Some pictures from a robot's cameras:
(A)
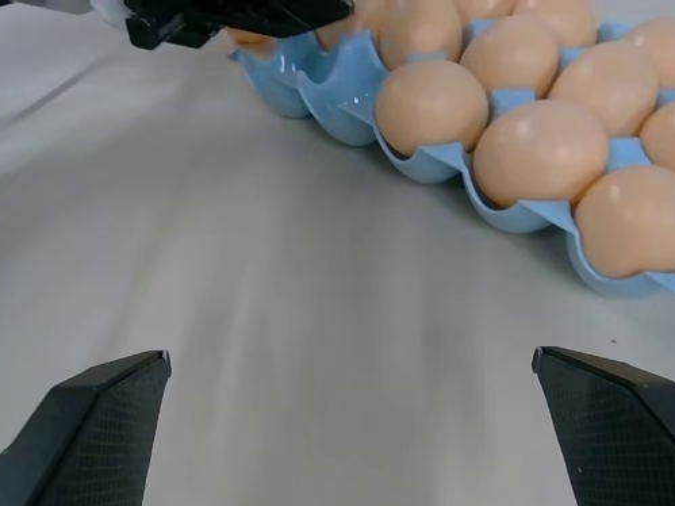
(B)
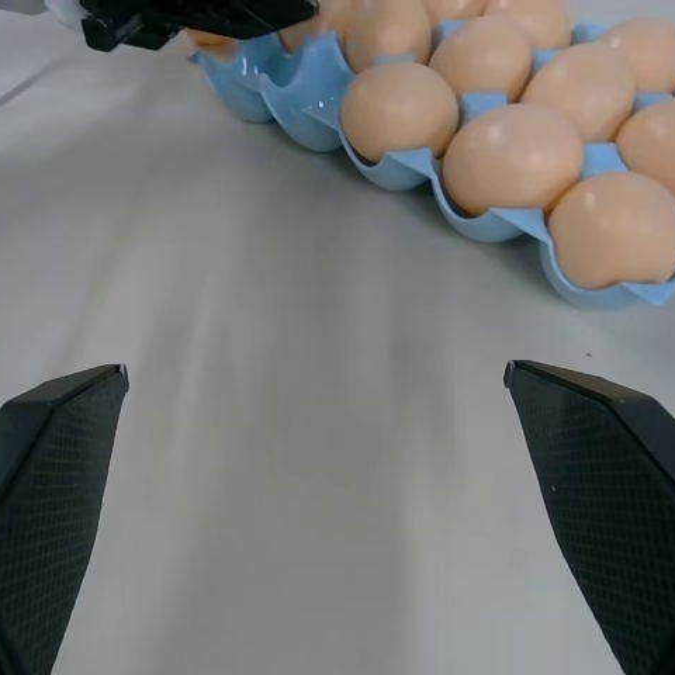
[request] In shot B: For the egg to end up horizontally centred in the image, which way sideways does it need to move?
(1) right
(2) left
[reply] (2)
